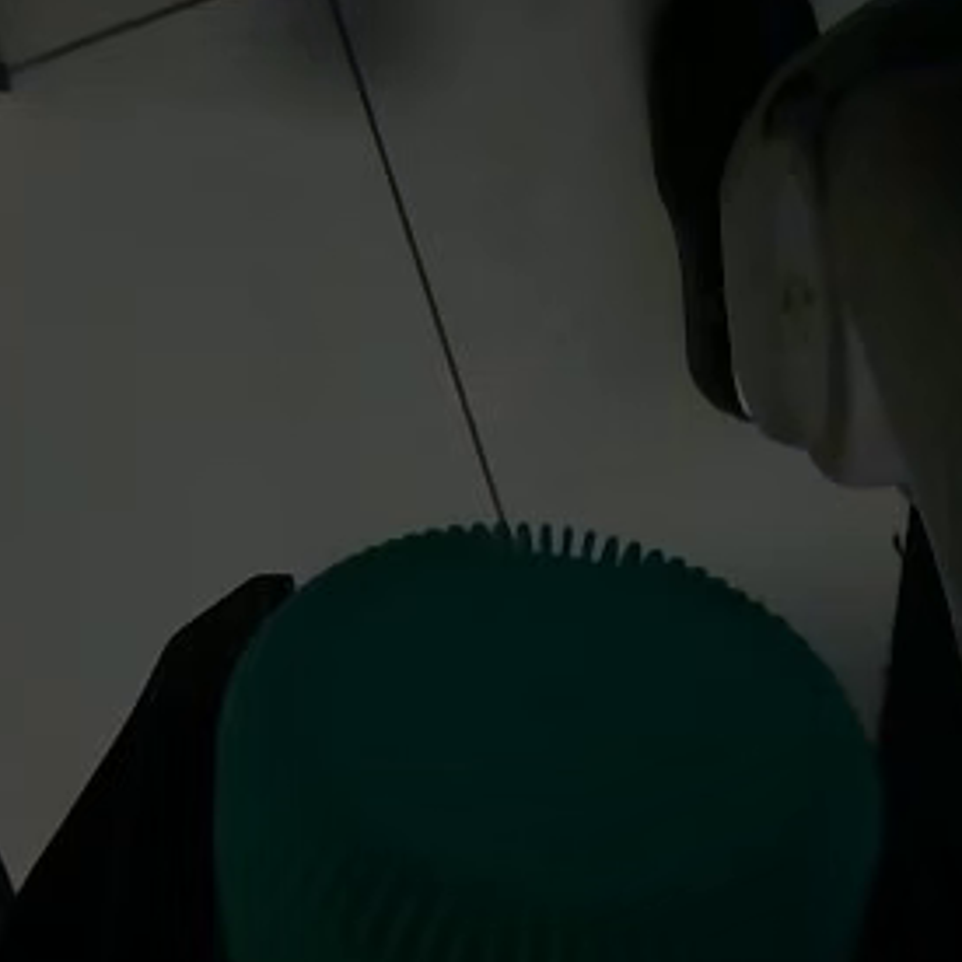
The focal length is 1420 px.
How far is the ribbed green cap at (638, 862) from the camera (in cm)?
6.9
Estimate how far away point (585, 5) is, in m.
0.594
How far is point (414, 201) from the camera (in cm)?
62.5
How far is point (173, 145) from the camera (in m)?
0.627
